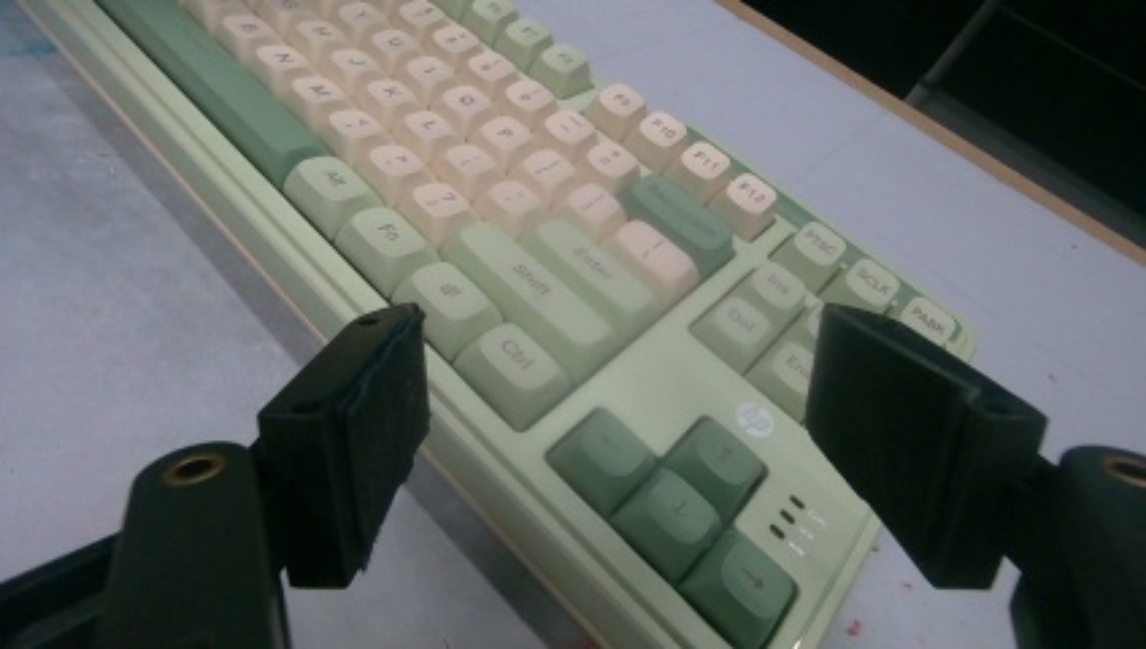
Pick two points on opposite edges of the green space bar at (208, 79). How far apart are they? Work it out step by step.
Actual size: about 1.7 cm
Edges: (189, 100), (231, 57)
Size in pixels = sqrt((231 - 189)^2 + (100 - 57)^2) = 60 px
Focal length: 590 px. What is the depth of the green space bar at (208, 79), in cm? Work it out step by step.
Depth = focal length * actual size / size in pixels = 590 * 1.7 / 60 = 16.7 cm
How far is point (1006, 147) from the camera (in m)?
1.388
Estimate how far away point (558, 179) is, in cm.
17.7
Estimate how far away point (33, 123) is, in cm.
17.4
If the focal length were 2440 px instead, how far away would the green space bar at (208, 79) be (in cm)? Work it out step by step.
Depth = focal length * actual size / size in pixels = 2440 * 1.7 / 60 = 69.1 cm
